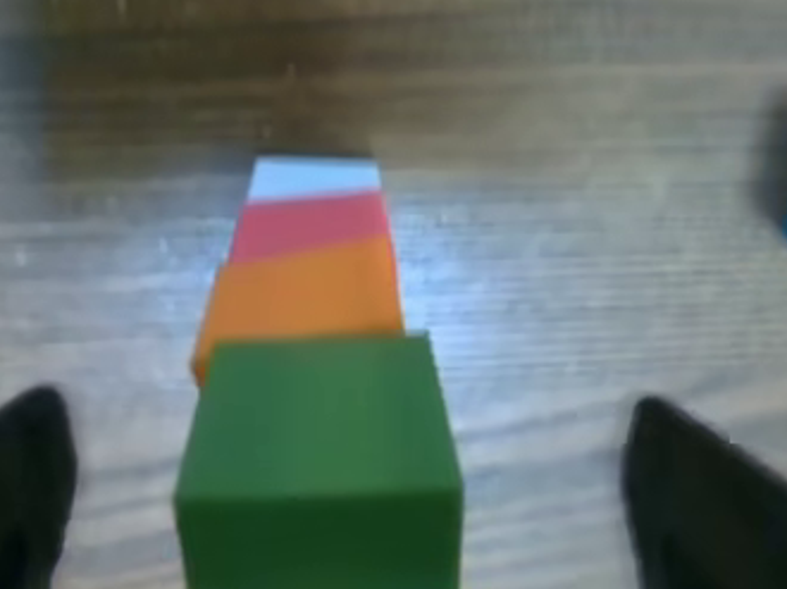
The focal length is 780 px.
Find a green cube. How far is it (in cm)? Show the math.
Pixel: (318, 499)
Edge pixels: (180, 475), (459, 475)
Apparent size = 459 - 180 = 279 px
Actual size ≈ 2.4 cm
Depth = focal length × actual size / apparent size = 780 × 2.4 / 279 = 6.7 cm
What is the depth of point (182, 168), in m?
0.167
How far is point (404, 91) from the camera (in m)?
0.162
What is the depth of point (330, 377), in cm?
8.1
